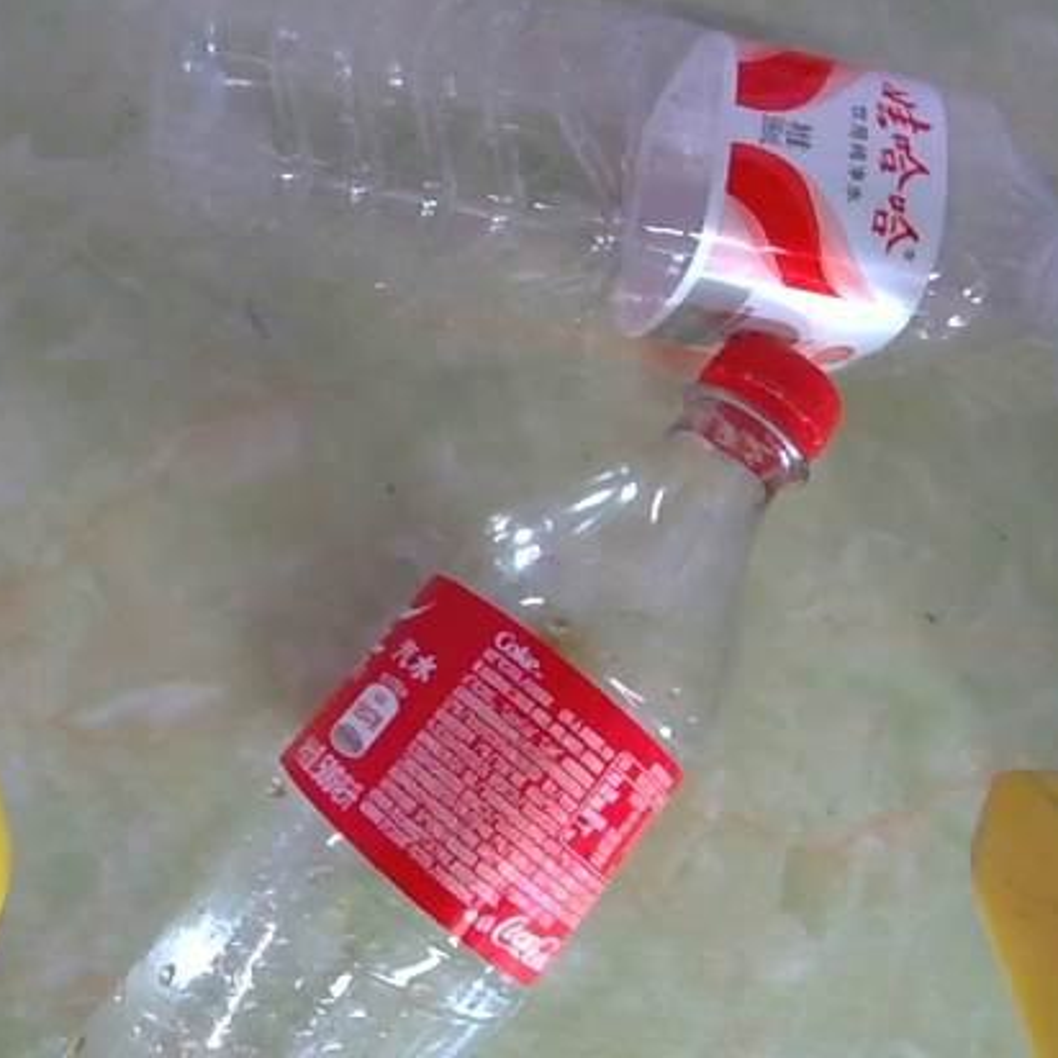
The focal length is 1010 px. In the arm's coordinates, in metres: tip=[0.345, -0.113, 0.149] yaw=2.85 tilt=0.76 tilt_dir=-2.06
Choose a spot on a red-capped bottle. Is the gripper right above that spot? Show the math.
Red-capped bottle: pixel (491, 828)
Going straight down, the gripper lands at: (405, 719)
Offset right in the image ~ 0.013 m
Offset up in the image ~ -0.017 m
Image right, in the arm's axes = (cos(yaw), sin(yaw)) = (cos(2.85), sin(2.85)) = (-0.958, 0.287)
Image up, in the arm's axes = (-sin(yaw), cos(yaw)) = (-0.287, -0.958)
Move = offset right * image right + offset up * image up = 0.013 * (-0.958, 0.287) + (-0.017) * (-0.287, -0.958) = (-0.008, 0.020) m
Target = tip + move = (0.345, -0.113) + (-0.008, 0.020) = (0.337, -0.093) m
Length of the move = sqrt((-0.008)**2 + 0.020**2) = 0.022 m
Lined up (within 0.02 m)? 0.022 >= 0.02, so no
